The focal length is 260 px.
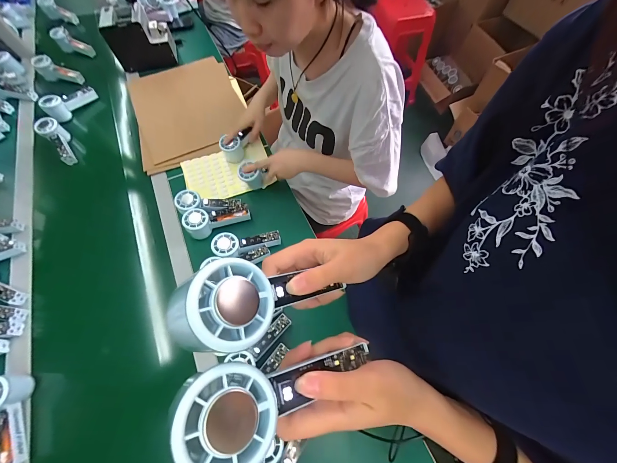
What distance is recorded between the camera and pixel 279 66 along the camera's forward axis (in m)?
0.610

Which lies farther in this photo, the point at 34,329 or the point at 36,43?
the point at 36,43

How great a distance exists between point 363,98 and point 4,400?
0.828 m

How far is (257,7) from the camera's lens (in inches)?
14.11

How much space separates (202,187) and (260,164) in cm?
18.3

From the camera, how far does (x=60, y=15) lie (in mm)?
998

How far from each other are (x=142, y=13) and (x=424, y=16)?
5.087 ft

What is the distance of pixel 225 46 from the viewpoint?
4.182 feet

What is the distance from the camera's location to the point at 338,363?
0.211m

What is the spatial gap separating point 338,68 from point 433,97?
5.185ft

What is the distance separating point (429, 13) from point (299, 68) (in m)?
1.667

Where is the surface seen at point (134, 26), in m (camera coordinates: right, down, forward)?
(-0.508, -0.600, 0.762)

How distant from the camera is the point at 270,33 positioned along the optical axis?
15.23 inches

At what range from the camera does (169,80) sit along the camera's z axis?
909 mm

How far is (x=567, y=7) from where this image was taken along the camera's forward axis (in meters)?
1.477

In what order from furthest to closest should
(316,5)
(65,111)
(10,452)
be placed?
(65,111)
(10,452)
(316,5)

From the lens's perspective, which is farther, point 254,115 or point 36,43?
point 36,43

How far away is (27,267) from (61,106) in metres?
0.498

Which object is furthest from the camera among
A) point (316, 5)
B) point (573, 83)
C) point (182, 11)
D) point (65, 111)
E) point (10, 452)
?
point (182, 11)

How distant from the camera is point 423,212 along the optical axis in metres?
0.354

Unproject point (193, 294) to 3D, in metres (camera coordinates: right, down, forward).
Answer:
(-0.068, 0.037, 0.154)

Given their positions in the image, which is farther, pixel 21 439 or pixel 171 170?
pixel 171 170

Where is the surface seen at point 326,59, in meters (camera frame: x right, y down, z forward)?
(0.034, -0.326, 0.495)
